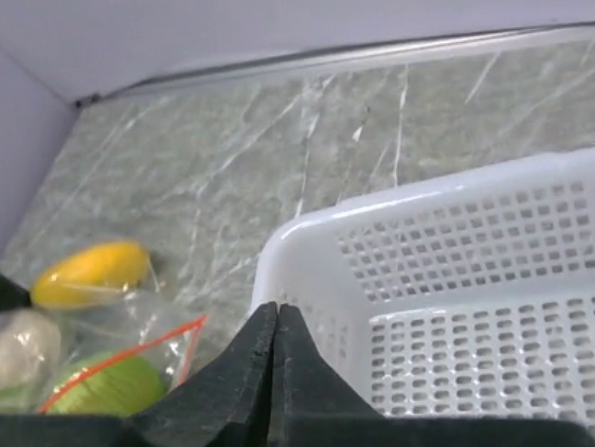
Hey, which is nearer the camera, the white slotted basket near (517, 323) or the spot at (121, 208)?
the white slotted basket near (517, 323)

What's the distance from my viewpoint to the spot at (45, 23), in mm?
about 771mm

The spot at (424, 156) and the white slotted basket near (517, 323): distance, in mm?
about 185mm

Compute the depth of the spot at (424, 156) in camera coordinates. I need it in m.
about 0.519m

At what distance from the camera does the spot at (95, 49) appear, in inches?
about 31.4in

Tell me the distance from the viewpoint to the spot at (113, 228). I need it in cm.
about 68.8cm

